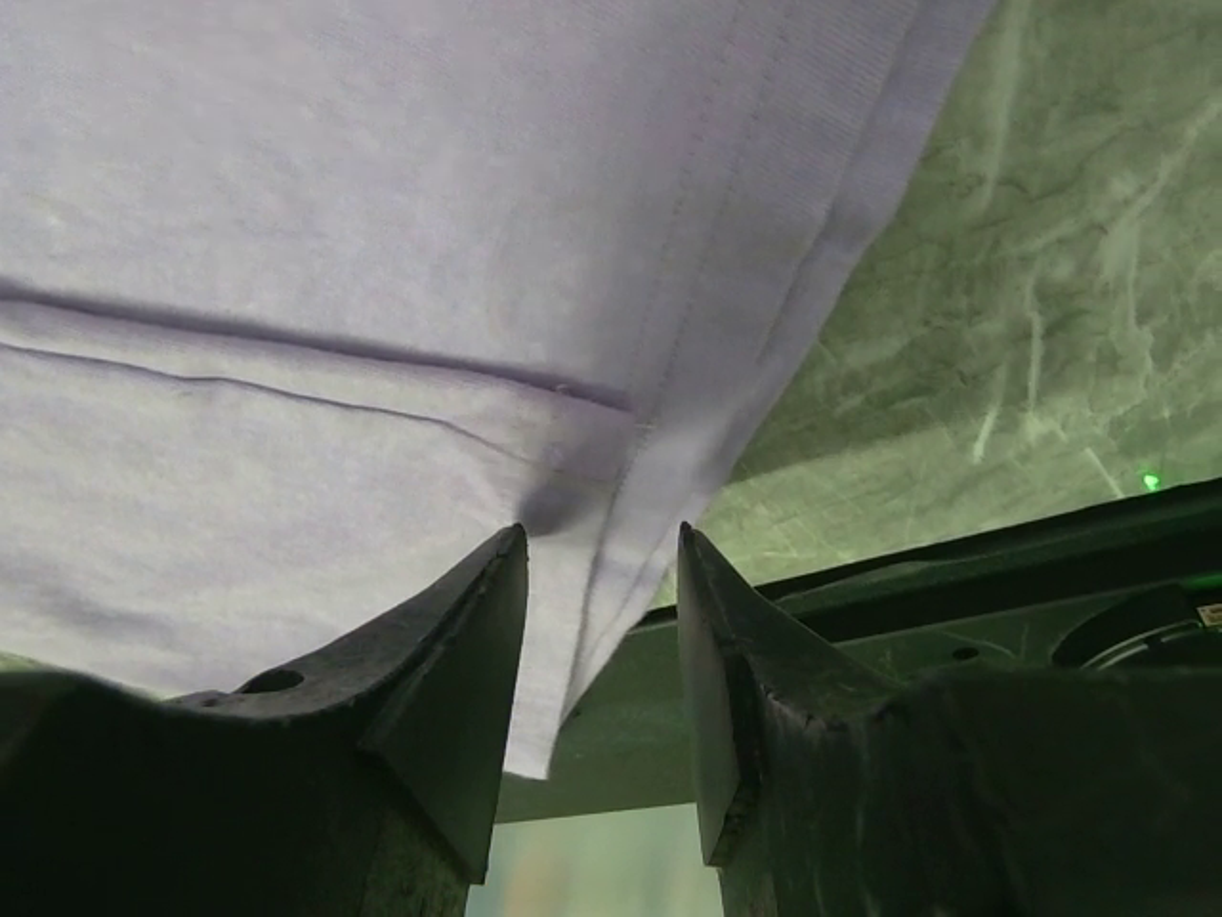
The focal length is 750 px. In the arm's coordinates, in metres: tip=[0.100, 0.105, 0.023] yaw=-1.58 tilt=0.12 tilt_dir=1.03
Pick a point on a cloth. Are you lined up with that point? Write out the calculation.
Cloth: pixel (379, 281)
Where the gripper would land: (609, 487)
Error right in the picture ≈ -0.039 m
Error up in the picture ≈ 0.049 m
Picture right, in the arm's axes = (cos(yaw), sin(yaw)) = (cos(-1.58), sin(-1.58)) = (-0.009, -1.000)
Picture up, in the arm's axes = (-sin(yaw), cos(yaw)) = (1.000, -0.009)
Move = error right × picture right + error up × picture up = -0.039 × (-0.009, -1.000) + 0.049 × (1.000, -0.009) = (0.049, 0.039) m
Goal = tip + move = (0.100, 0.105) + (0.049, 0.039) = (0.149, 0.144) m
Length of the move = √(0.049² + 0.039²) = 0.063 m
Lined up (within 0.02 m)? 0.063 ≥ 0.02, so no
